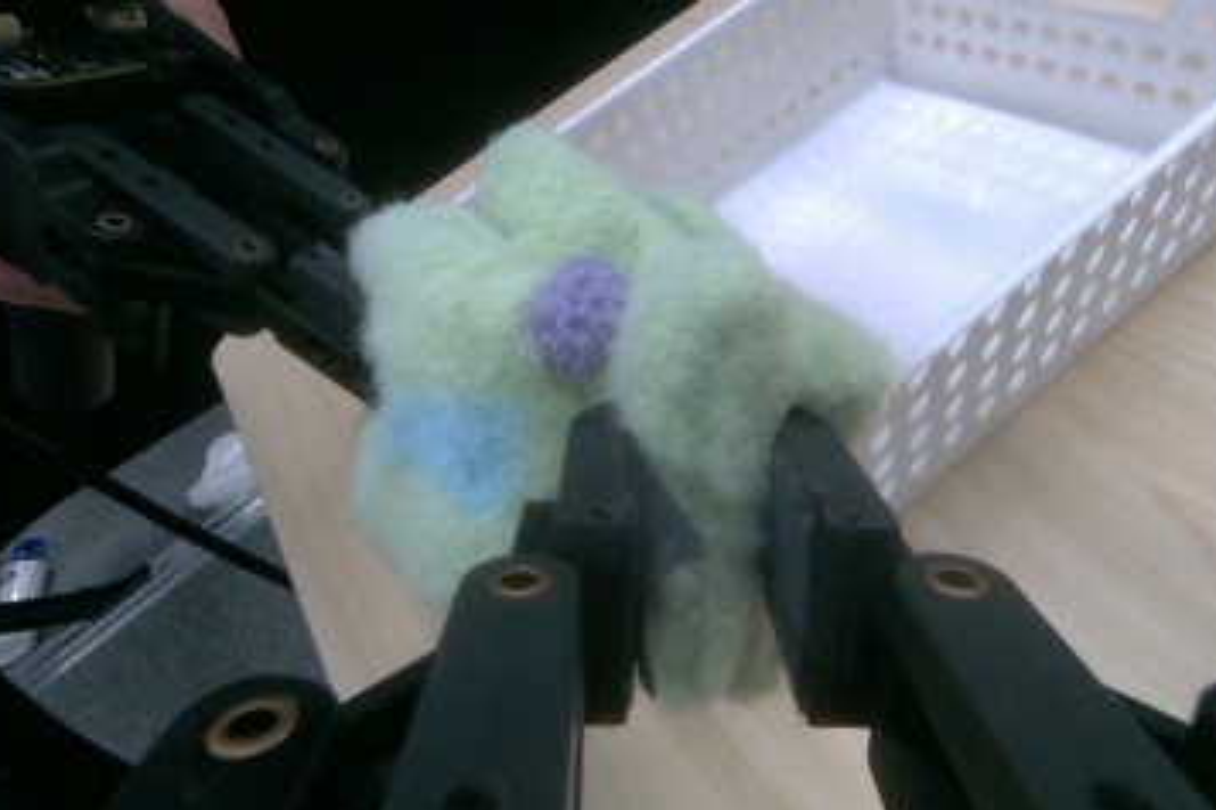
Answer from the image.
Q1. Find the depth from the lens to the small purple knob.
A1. 3.9 inches.

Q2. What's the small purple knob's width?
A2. 0.5 inches.

